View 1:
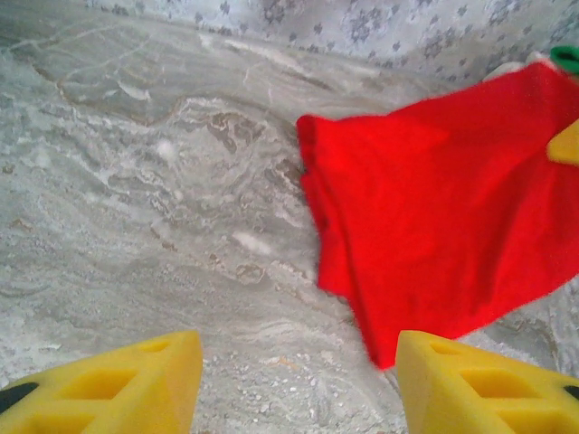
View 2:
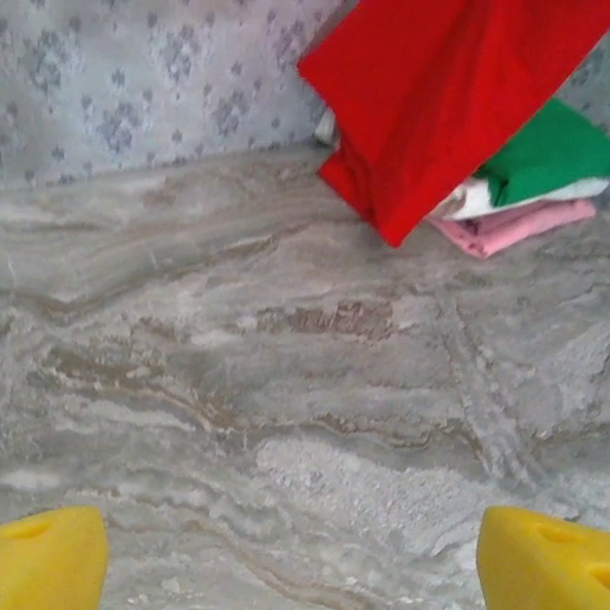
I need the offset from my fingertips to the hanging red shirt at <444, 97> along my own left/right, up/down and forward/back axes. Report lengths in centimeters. Right by 11.9 cm; up by 5.6 cm; forward by 39.1 cm
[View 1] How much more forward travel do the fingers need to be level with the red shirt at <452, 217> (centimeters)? About 20.5 cm
